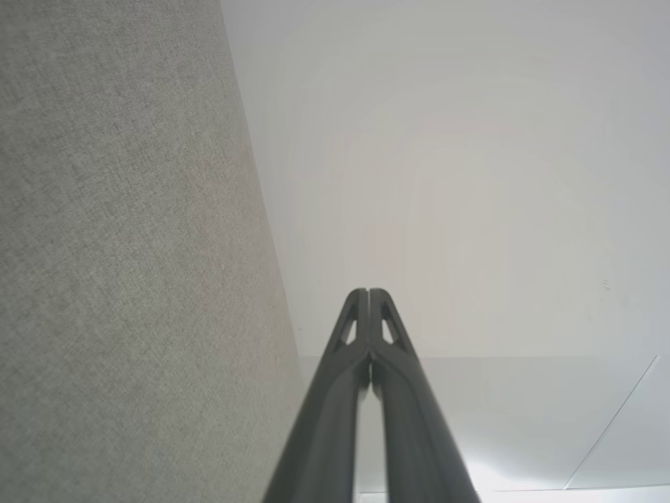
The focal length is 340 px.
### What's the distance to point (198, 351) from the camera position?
25.5 cm.

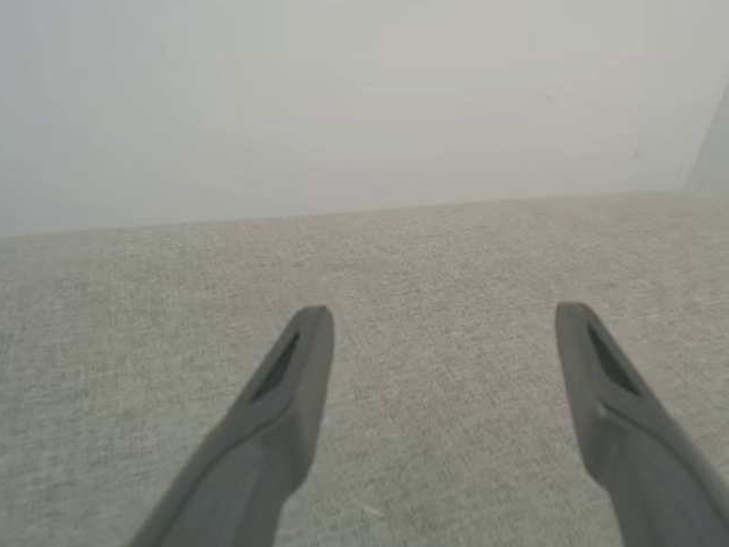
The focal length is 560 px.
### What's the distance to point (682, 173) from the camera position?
61.2 cm.

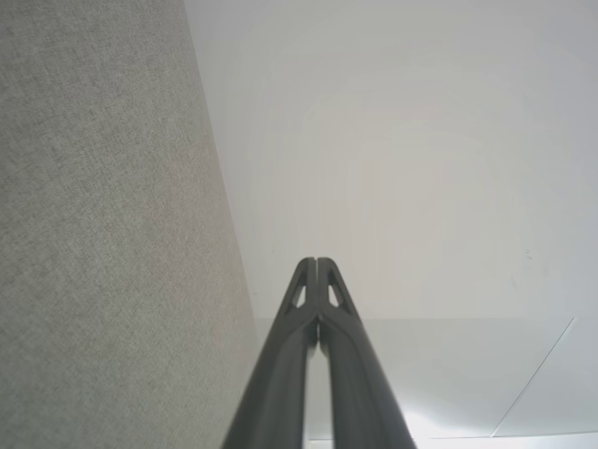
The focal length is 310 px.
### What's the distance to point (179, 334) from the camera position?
27.0 cm.

